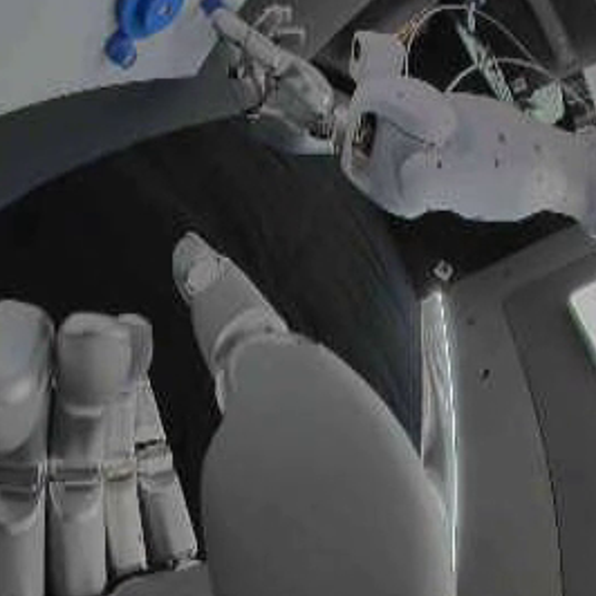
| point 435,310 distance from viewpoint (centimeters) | 292 |
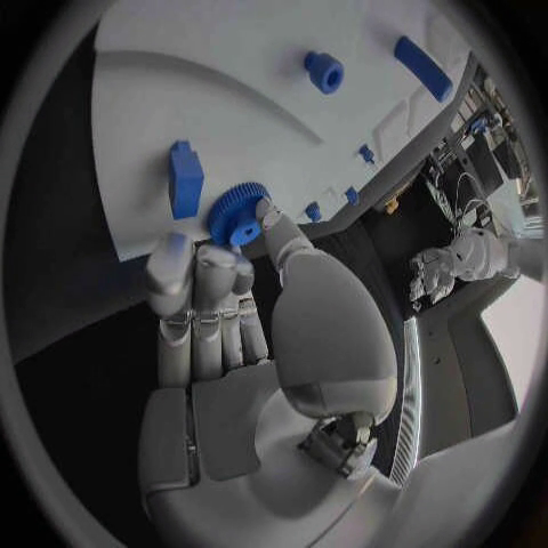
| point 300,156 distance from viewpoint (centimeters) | 12 |
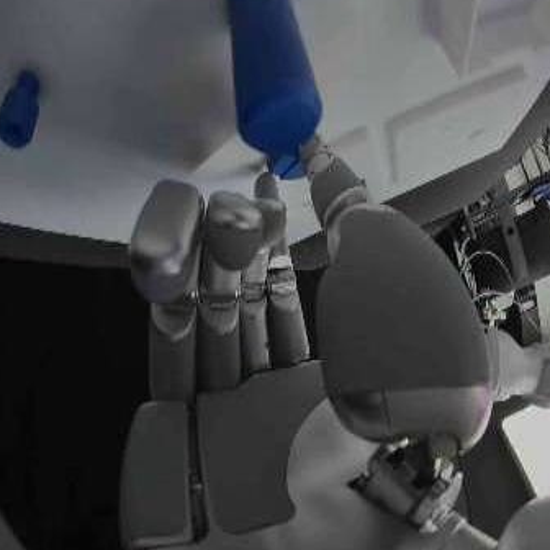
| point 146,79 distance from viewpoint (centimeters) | 6 |
